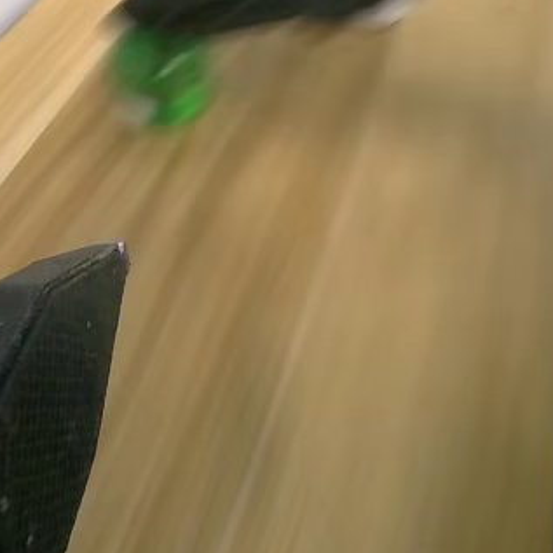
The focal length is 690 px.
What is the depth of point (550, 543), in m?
0.218
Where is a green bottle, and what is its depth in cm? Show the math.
Pixel: (157, 68)
Edges: (110, 75), (208, 75)
Apparent size = 208 − 110 = 98 px
Physical size ≈ 4.3 cm
Distance from the camera = focal length × physical size ÷ apparent size = 690 × 4.3 ÷ 98 = 30.3 cm
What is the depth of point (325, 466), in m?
0.228
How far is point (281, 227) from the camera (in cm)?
28.9
